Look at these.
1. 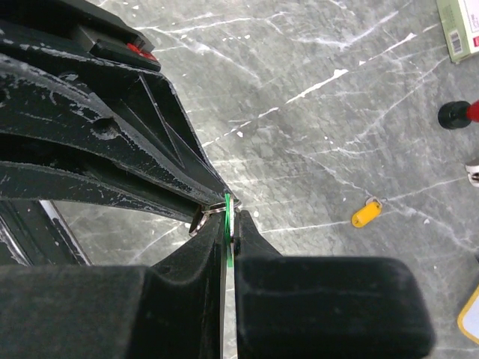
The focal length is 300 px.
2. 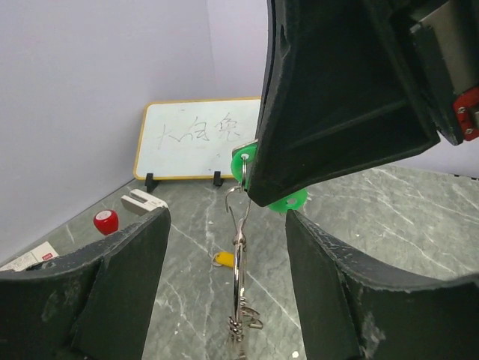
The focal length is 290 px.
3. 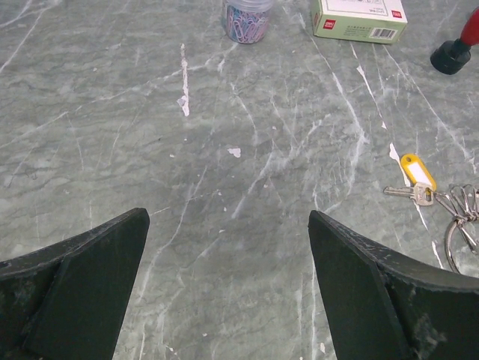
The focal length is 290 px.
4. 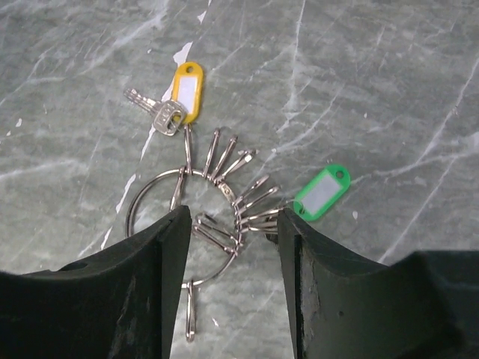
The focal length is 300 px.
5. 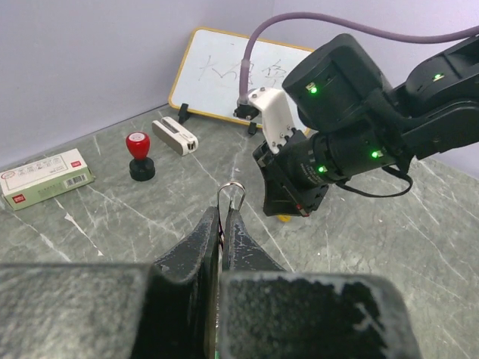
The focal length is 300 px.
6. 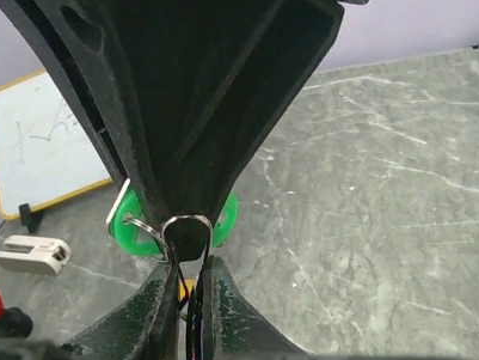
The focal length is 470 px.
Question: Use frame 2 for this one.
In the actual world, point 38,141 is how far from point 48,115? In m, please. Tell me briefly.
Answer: Best guess: 0.053 metres.

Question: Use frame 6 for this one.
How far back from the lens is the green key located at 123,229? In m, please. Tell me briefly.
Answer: Maybe 0.123 metres.

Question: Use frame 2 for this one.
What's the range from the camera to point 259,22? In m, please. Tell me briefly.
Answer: 0.713 metres, roughly.

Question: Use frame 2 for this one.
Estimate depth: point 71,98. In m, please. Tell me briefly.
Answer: Roughly 0.557 metres.

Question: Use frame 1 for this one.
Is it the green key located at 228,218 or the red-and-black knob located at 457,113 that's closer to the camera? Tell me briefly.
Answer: The nearer one is the green key.

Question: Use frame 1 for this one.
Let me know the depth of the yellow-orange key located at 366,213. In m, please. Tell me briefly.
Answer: 0.428 metres.

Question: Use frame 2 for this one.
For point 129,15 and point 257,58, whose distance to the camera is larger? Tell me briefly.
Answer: Point 257,58, by depth.

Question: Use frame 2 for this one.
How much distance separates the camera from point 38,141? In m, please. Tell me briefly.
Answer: The depth is 0.525 metres.

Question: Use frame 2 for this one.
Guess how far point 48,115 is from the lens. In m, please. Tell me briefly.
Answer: Looks like 0.531 metres.

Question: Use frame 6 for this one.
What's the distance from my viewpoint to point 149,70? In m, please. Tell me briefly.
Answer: About 0.100 metres from the camera.

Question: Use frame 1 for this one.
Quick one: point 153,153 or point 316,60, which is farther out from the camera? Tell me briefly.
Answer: Point 316,60, by depth.

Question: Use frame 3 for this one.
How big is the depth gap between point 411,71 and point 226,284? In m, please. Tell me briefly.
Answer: Estimated 0.138 metres.

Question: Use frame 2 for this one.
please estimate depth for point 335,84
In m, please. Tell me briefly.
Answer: Estimated at 0.102 metres.

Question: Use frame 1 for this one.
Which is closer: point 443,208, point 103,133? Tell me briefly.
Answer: It's point 103,133.

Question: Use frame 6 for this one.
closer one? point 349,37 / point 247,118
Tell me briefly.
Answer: That would be point 247,118.

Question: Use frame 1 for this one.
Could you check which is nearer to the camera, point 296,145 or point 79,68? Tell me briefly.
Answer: Pretty sure it's point 79,68.

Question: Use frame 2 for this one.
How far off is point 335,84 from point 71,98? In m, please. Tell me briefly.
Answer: I'd say 0.590 metres.

